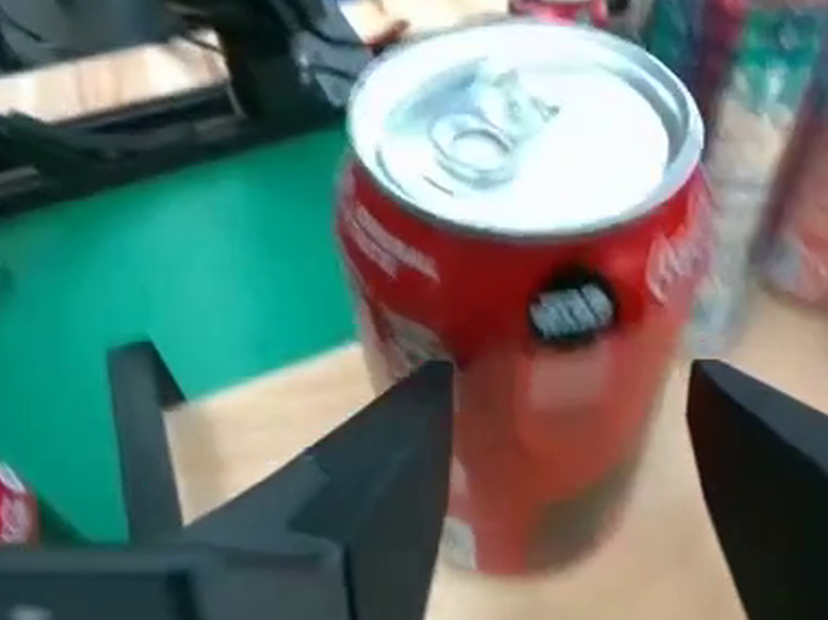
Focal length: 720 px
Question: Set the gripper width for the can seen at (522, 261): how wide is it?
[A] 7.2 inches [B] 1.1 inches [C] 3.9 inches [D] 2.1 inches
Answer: D

